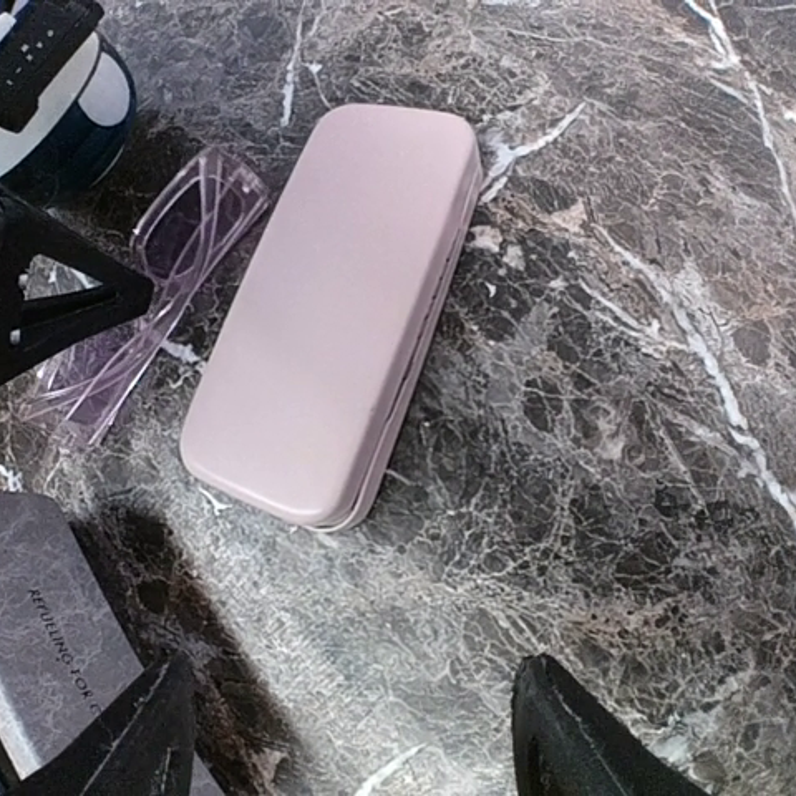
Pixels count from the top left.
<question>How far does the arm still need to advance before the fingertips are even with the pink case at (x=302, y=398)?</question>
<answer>10.8 cm.</answer>
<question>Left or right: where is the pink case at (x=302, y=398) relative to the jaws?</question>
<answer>Left.</answer>
